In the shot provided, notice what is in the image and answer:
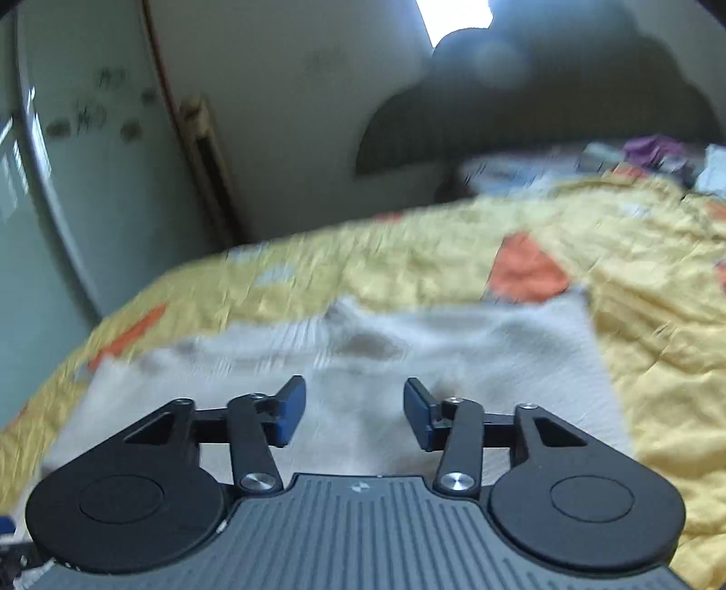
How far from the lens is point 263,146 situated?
129.6 cm

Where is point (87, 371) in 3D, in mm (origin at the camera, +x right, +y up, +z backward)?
(-416, -105, -389)

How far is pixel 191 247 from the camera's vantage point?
1364 mm

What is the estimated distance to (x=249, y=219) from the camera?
1337 millimetres

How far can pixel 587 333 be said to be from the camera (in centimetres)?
17.8

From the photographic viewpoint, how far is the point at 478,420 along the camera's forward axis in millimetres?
82

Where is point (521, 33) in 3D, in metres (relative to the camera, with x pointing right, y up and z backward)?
(0.664, 1.096, -0.920)

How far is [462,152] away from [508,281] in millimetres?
1123

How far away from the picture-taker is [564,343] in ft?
0.572

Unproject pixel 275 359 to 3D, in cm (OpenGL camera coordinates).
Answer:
(-7.6, -5.1, -30.1)

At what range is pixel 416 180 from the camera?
4.337ft

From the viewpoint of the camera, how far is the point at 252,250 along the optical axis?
2.256ft

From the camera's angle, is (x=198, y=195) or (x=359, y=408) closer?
(x=359, y=408)

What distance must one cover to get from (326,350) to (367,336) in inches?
1.54

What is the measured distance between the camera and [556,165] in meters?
0.785

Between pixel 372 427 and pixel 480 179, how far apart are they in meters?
0.880

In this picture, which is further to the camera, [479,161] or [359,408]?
[479,161]

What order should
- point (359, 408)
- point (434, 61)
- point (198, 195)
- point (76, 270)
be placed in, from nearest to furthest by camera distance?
point (359, 408), point (76, 270), point (434, 61), point (198, 195)

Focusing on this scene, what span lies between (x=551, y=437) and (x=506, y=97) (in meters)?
1.438

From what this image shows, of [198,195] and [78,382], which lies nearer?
[78,382]

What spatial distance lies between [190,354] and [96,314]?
32.56 inches

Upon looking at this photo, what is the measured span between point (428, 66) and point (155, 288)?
1.256 meters

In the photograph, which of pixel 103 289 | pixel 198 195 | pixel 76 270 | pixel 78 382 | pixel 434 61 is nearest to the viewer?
pixel 78 382
